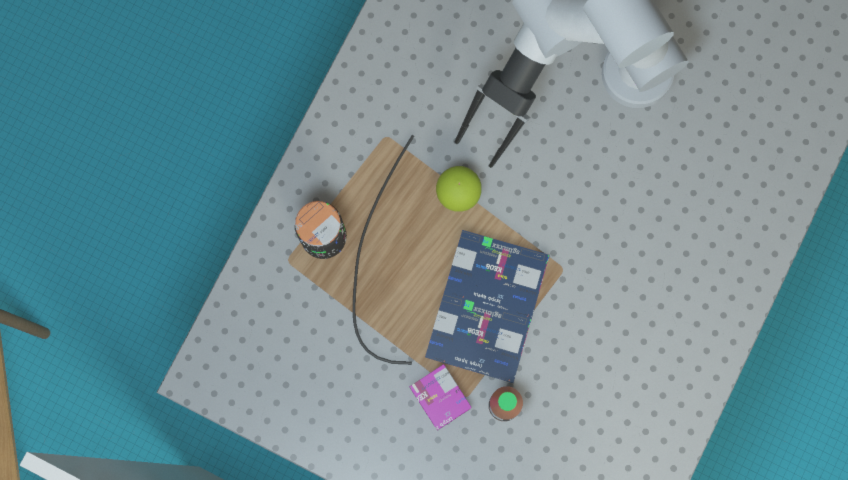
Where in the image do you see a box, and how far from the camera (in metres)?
(440, 397), 2.471 metres

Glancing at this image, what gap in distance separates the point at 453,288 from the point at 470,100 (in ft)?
1.124

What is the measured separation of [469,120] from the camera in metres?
2.456

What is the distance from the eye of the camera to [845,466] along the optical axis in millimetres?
3363

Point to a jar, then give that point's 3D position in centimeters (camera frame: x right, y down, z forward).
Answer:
(320, 230), at (-17.2, -1.6, 241.3)

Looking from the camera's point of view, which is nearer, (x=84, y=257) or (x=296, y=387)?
(x=296, y=387)

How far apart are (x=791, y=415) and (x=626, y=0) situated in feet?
5.156

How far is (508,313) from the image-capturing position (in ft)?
8.243

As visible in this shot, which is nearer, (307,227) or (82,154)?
(307,227)

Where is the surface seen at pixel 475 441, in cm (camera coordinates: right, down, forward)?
(8.8, 34.6, 249.0)

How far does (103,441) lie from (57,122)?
2.559 ft

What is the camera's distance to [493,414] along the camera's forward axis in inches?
96.15

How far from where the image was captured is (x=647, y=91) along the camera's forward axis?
100.61 inches

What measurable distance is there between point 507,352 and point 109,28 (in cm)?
157.0

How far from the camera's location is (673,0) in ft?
8.594

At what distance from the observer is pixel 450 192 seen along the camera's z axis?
2490 millimetres

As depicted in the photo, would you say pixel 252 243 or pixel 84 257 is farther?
pixel 84 257

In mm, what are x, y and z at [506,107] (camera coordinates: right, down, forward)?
(137, -219, 2401)

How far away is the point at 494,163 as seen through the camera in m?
2.463
